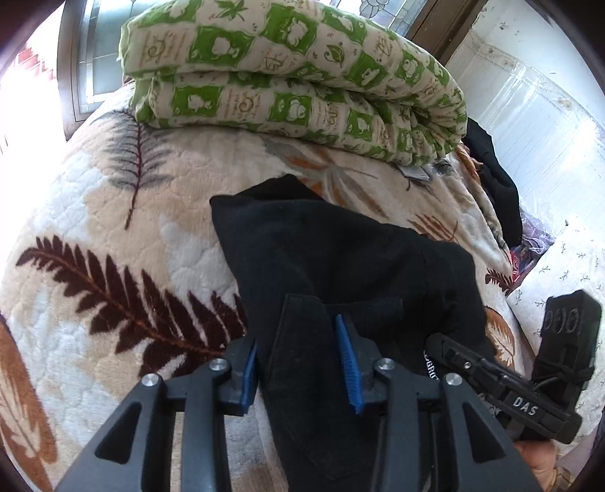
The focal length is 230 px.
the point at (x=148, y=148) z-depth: 16.1 cm.
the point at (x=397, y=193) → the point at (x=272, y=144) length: 16.5 cm.
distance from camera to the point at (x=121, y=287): 10.7 cm.
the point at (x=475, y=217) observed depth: 30.6 cm.
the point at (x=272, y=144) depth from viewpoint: 21.7 cm.
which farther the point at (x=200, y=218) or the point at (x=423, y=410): The point at (x=200, y=218).
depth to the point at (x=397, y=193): 26.8 cm.
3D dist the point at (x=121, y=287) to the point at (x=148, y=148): 13.3 cm.
